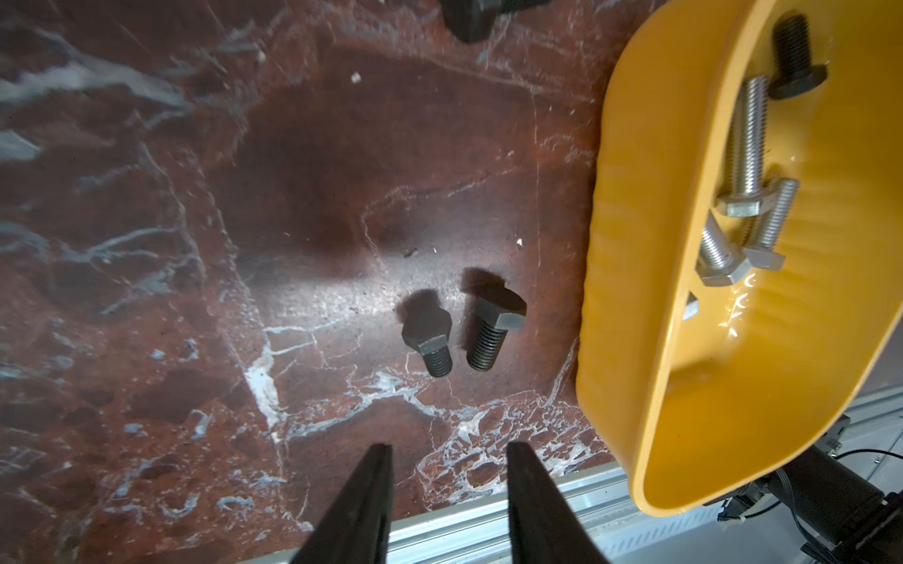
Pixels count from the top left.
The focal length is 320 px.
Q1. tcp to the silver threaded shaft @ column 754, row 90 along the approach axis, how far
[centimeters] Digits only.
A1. 11.4

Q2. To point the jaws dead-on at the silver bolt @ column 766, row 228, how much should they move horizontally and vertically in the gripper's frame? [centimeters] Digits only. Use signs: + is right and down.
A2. +18.8, -3.0

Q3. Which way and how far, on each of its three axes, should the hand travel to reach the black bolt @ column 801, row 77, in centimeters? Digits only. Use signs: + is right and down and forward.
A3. +17.3, -10.2, +11.8

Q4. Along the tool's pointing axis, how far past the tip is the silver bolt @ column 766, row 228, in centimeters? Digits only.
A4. 11.8

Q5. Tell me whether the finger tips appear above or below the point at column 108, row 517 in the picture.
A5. above

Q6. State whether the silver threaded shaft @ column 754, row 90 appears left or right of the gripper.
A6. right

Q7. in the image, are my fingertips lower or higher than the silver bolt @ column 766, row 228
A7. lower

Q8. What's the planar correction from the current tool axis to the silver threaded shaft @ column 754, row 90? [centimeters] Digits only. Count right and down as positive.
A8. +14.8, -9.6

